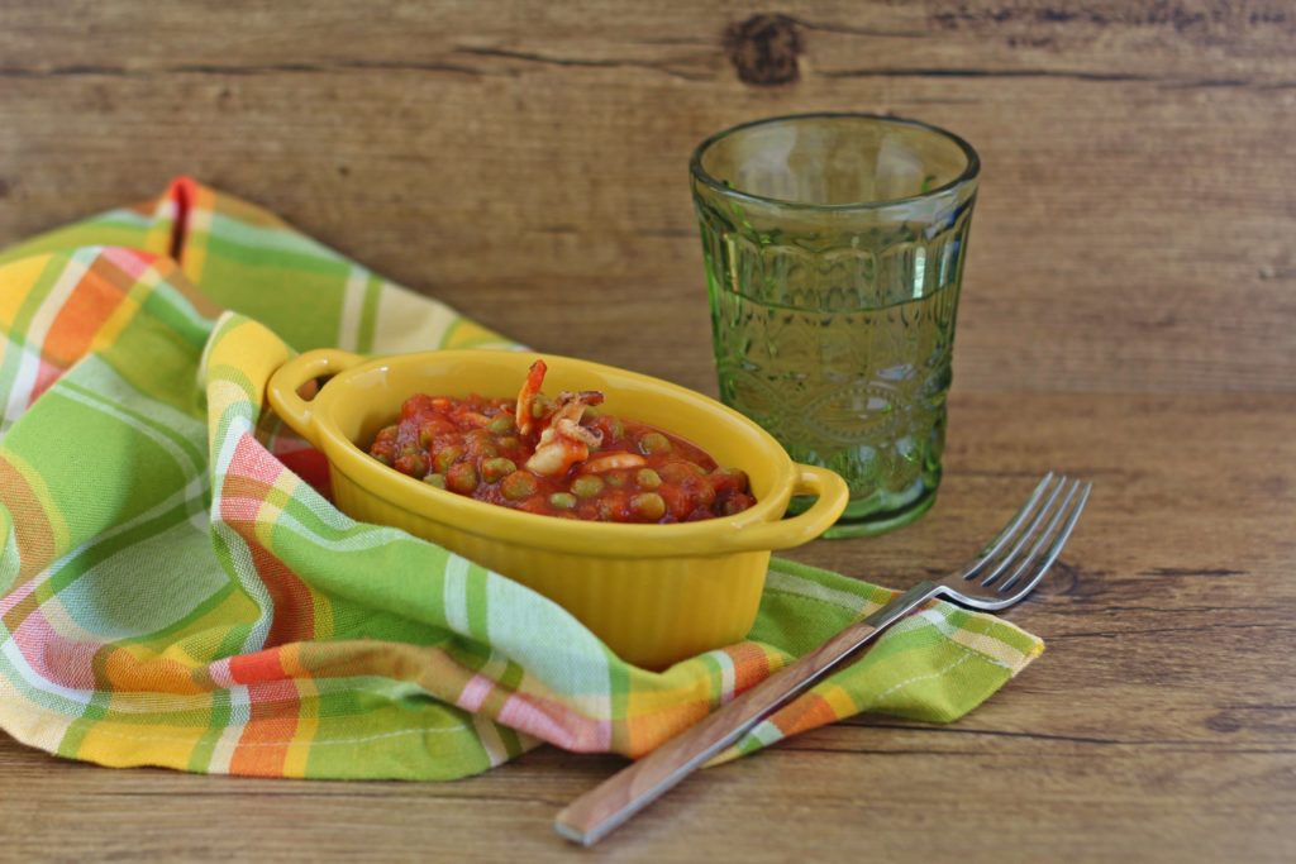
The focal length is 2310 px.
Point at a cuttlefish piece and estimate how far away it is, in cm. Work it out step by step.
Pixel: (565, 435)
Edges: (542, 476), (591, 390)
Apparent size = sqrt((591 - 542)^2 + (476 - 390)^2) = 99 px
Physical size ≈ 2.6 cm
Distance = focal length * physical size / apparent size = 2310 * 2.6 / 99 = 60.7 cm
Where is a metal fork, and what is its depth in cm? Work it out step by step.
Pixel: (778, 690)
Edges: (561, 833), (1090, 487)
Apparent size = sqrt((1090 - 561)^2 + (833 - 487)^2) = 632 px
Physical size ≈ 16.2 cm
Distance = focal length * physical size / apparent size = 2310 * 16.2 / 632 = 59.2 cm
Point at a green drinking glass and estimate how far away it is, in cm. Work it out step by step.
Pixel: (842, 292)
Edges: (814, 114), (876, 530)
Apparent size = sqrt((876 - 814)^2 + (530 - 114)^2) = 421 px
Physical size ≈ 12.4 cm
Distance = focal length * physical size / apparent size = 2310 * 12.4 / 421 = 68.0 cm
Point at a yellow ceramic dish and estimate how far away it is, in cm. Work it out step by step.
Pixel: (572, 555)
Edges: (268, 392), (766, 563)
Apparent size = sqrt((766 - 268)^2 + (563 - 392)^2) = 527 px
Physical size ≈ 13.5 cm
Distance = focal length * physical size / apparent size = 2310 * 13.5 / 527 = 59.2 cm
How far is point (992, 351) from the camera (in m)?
0.79
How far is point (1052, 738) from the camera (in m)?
0.58
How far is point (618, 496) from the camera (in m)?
0.60
